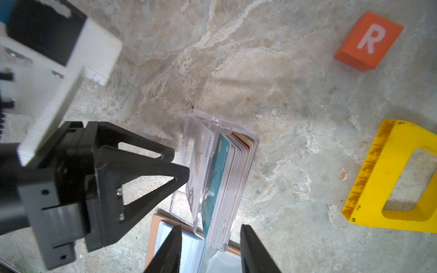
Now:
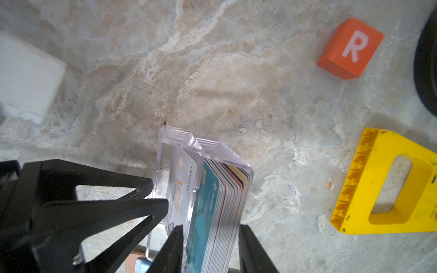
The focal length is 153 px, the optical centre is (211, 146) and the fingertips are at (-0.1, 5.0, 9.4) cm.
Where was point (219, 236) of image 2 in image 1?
[228, 188]
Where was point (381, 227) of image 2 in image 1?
[397, 222]
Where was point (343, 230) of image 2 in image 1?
[353, 219]
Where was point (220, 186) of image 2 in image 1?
[231, 148]
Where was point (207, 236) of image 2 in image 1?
[218, 188]
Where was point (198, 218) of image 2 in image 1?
[213, 180]
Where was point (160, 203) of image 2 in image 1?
[182, 168]
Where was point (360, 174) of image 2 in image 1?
[374, 165]
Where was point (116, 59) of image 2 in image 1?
[160, 54]
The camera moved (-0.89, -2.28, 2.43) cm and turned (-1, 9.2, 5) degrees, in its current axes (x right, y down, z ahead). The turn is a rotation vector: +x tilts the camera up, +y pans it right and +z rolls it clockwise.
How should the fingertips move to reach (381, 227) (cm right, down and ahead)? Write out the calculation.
In image 1: (397, 222)
Lens distortion: small
With the camera's turn undone = (397, 222) rotated by (1, -9.2, -5) degrees = (349, 194)
Shift in y = 194 − 227 = -33 px
Pixels from centre = 194 − 146 = 48 px
Depth = (focal length × move down − pixels from centre × move ahead) ÷ shift = (153 × (-2.28) − 48 × 2.43) ÷ (-33) = (-348.84 − 116.64) ÷ (-33) = -465.48 ÷ (-33) = 14.1 cm
Right of the camera ≈ 15.8 cm
Down from the camera ≈ 6.9 cm
Offset = (right, down, depth) − fingertips = (15.8, 6.9, 14.1) − (-0.1, 5.0, 9.4) = (15.9, 1.9, 4.7) cm
Would closing now pinch that exact spot? no
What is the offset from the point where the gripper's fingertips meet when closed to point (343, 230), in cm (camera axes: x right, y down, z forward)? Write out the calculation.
In image 1: (353, 219)
Lens distortion: small
With the camera's turn undone = (353, 219) rotated by (1, -9.2, -5) degrees = (317, 197)
Shift in y = 197 − 230 = -33 px
Pixels from centre = 197 − 146 = 51 px
Depth = (focal length × move down − pixels from centre × move ahead) ÷ shift = (153 × (-2.28) − 51 × 2.43) ÷ (-33) = (-348.84 − 123.93) ÷ (-33) = -472.77 ÷ (-33) = 14.3 cm
Right of the camera ≈ 12.5 cm
Down from the camera ≈ 7.2 cm
Offset = (right, down, depth) − fingertips = (12.5, 7.2, 14.3) − (-0.1, 5.0, 9.4) = (12.6, 2.2, 4.9) cm
Would closing now pinch that exact spot? no
